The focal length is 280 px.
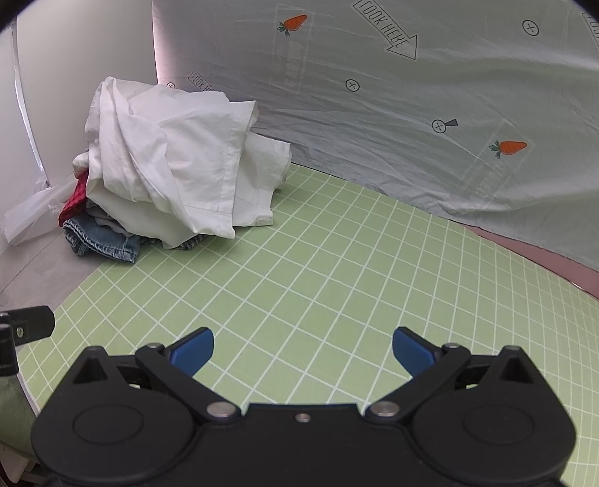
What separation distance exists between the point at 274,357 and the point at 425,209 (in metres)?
0.426

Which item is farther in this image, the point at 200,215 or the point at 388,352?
the point at 200,215

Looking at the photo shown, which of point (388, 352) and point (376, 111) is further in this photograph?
point (376, 111)

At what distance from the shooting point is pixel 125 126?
0.299 m

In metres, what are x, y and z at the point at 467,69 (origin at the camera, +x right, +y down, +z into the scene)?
(0.290, -0.338, 0.341)

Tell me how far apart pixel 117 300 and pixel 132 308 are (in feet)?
0.115

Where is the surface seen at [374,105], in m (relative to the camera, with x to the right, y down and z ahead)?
(0.146, -0.319, 0.500)

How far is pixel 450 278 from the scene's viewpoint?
40.5 cm

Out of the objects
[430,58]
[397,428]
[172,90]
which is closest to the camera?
[397,428]

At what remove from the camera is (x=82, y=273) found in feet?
1.217

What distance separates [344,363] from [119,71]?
34.38 inches

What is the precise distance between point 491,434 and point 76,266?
55.9cm

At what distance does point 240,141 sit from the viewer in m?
0.426

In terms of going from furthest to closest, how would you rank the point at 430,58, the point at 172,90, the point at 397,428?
the point at 172,90 > the point at 430,58 > the point at 397,428

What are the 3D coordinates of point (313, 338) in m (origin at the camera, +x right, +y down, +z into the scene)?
(0.012, 0.096, 0.334)

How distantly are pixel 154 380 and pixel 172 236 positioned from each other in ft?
1.249

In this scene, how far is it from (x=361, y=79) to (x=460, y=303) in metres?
0.458

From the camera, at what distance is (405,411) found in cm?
5.4

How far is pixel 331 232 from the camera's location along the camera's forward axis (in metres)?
0.465

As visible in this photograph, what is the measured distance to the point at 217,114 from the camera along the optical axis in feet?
1.310

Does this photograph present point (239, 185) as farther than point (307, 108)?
No

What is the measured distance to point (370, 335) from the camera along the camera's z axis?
34.0cm

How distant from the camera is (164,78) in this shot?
0.648 meters
